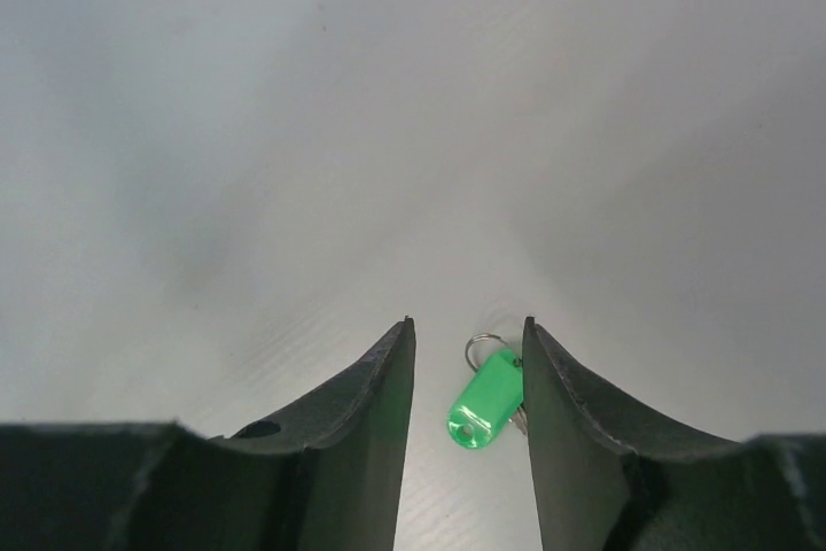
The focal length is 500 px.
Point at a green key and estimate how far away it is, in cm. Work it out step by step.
Position in the image: (486, 404)
Endpoints: (468, 385), (511, 416)
Span in the image = sqrt((511 - 468)^2 + (416 - 385)^2) = 53 px
True span ≈ 2.2 cm
Depth = focal length * true span / span in the image = 500 * 2.2 / 53 = 20.8 cm
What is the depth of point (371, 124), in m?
0.225
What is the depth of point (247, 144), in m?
0.238
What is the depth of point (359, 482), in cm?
7.3
